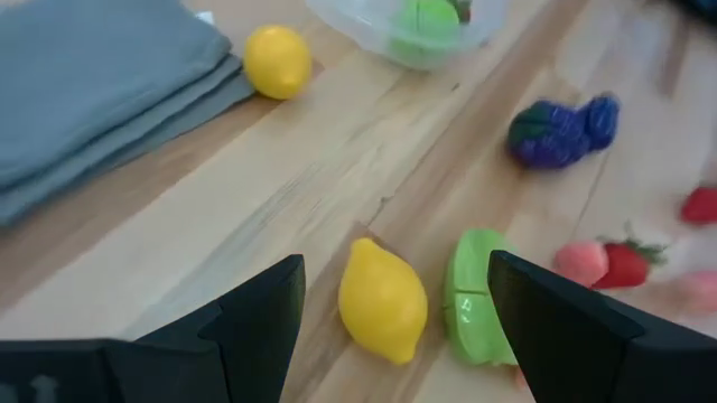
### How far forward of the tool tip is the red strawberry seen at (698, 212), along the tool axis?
about 0.184 m

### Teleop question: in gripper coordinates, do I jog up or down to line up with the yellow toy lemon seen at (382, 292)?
down

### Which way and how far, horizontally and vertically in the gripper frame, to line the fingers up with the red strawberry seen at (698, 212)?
0.270 m right, 0.052 m down

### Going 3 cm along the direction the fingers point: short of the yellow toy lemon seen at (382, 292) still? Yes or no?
yes

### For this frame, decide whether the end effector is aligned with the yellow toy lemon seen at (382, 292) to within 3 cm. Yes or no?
no

